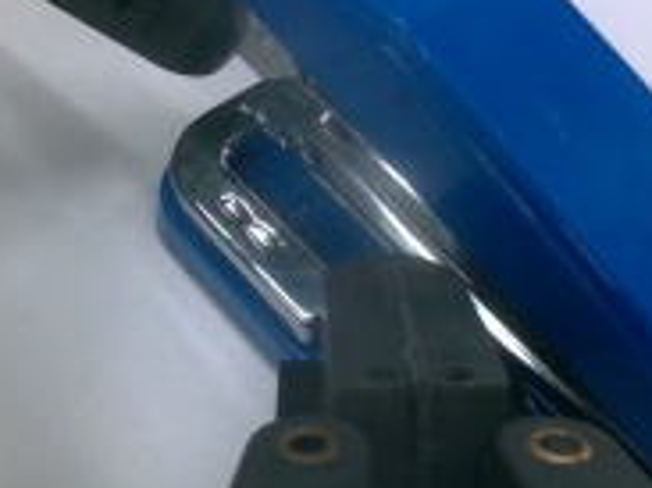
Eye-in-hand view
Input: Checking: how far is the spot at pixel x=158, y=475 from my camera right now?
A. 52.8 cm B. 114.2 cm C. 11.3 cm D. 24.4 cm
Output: C
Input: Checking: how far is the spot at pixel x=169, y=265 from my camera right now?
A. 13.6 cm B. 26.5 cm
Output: A
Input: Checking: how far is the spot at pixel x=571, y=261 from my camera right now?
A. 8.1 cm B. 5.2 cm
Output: A
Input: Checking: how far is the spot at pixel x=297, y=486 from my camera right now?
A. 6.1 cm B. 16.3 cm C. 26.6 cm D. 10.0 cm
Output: A
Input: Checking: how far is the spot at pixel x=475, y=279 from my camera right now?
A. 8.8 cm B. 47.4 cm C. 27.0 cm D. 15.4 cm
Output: A
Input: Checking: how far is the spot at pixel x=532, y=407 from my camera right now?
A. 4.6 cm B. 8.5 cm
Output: B
